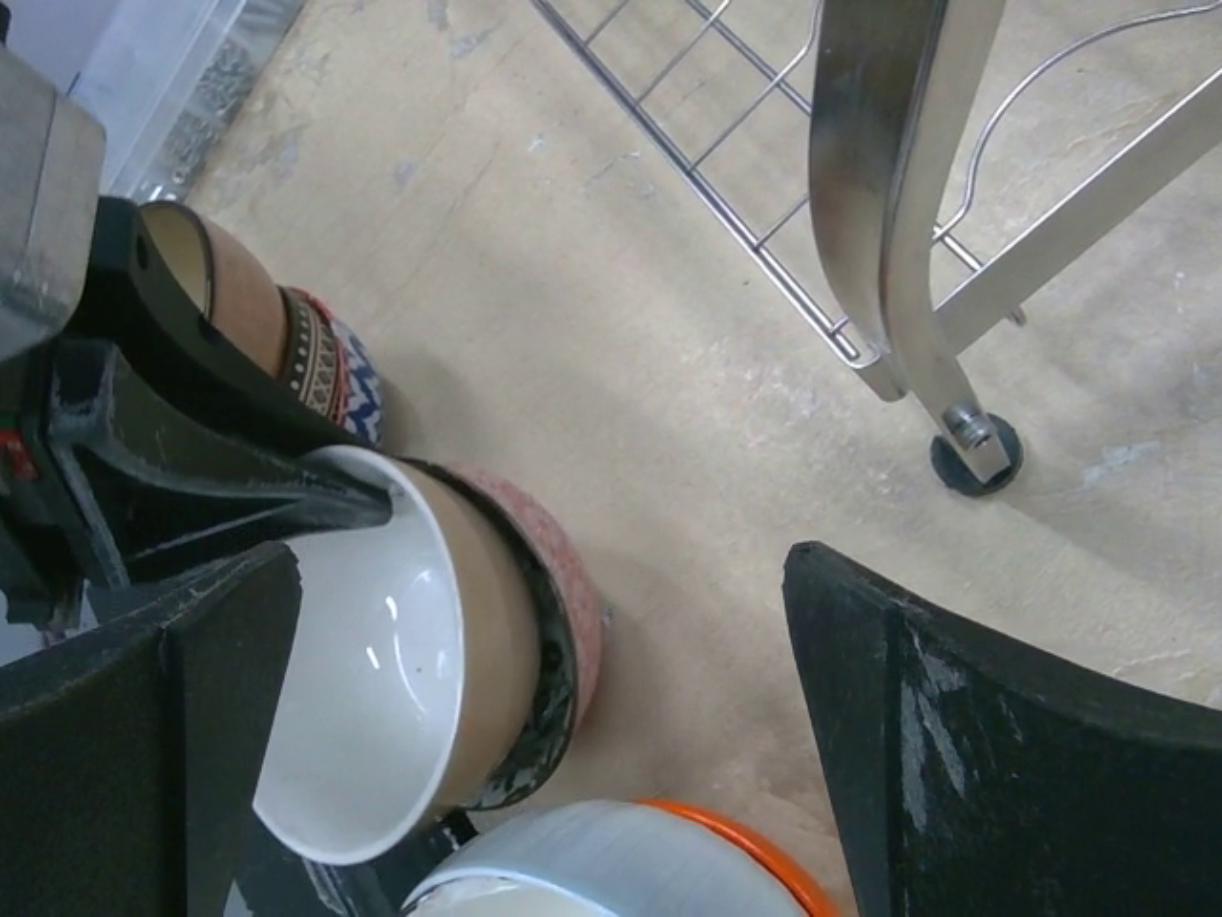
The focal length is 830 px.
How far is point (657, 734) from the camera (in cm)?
28.0
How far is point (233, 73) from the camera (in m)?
0.514
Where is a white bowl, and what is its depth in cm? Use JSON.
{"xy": [413, 640], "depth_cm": 28.2}
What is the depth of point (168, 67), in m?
0.516
